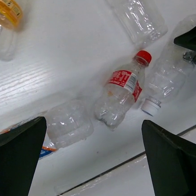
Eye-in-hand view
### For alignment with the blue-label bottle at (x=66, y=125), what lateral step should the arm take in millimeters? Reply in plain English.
46 mm to the left, roughly.

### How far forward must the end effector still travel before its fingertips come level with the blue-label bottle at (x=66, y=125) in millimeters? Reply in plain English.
Around 63 mm forward.

